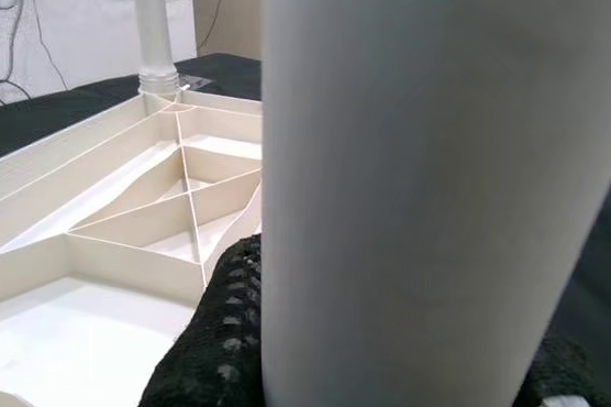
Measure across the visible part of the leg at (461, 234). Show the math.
Actual span ≈ 4.1 cm
Opposite edges: (263, 234), (587, 234)
Span in pixels = 587 - 263 = 324 px
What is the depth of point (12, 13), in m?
0.644
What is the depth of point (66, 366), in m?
0.199
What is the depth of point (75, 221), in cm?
29.6
